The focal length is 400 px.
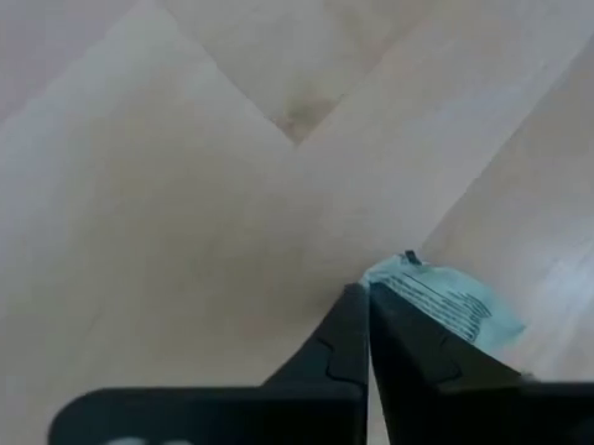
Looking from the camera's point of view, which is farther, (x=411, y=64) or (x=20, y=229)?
(x=411, y=64)

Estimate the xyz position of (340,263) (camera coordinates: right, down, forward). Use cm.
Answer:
(1.2, 1.1, 10.5)

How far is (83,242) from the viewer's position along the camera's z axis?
0.087m

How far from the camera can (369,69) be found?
103 millimetres

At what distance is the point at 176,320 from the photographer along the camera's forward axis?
94mm

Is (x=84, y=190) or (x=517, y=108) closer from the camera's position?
(x=84, y=190)

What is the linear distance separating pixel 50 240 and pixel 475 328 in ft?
0.375

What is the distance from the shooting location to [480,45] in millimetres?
112

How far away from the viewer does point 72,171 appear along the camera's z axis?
8.5 centimetres

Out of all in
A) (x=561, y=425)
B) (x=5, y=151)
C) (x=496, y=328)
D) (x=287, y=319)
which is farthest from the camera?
(x=496, y=328)

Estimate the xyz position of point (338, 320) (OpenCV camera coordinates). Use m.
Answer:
(0.009, 0.020, 0.081)

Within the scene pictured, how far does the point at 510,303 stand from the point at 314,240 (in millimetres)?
72

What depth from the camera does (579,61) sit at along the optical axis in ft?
0.410

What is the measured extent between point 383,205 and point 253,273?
39 millimetres

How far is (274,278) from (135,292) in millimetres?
31

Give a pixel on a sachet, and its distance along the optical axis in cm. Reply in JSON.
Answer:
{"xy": [453, 304], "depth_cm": 11.5}

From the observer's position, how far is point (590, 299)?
137 millimetres

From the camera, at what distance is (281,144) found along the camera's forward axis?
0.098 m
